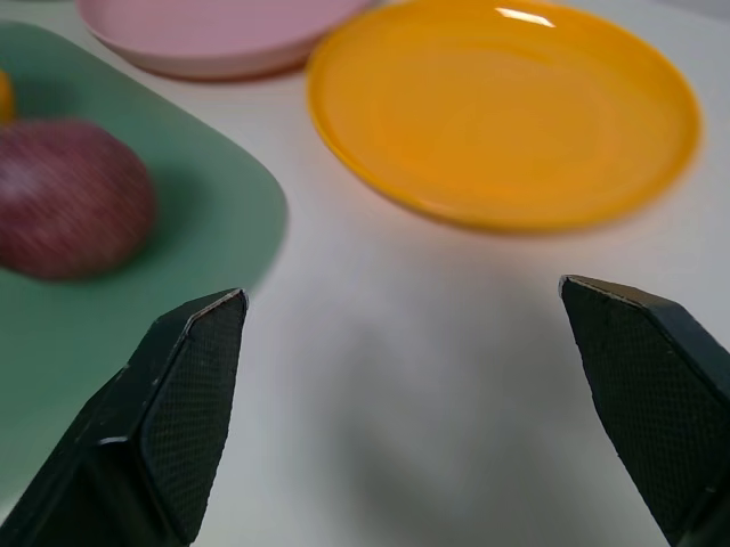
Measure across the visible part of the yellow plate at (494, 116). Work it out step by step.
Real size ≈ 20.6 cm
Opposite edges: (311, 116), (700, 116)
Apparent size = 700 - 311 = 389 px
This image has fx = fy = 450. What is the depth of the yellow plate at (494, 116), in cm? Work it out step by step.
Distance = focal length × real size / apparent size = 450 × 20.6 / 389 = 23.8 cm
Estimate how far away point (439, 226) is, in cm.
21.1
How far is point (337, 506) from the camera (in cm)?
13.9
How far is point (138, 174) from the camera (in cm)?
16.3
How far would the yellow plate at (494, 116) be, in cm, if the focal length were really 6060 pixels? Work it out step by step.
Distance = focal length × real size / apparent size = 6060 × 20.6 / 389 = 320.9 cm
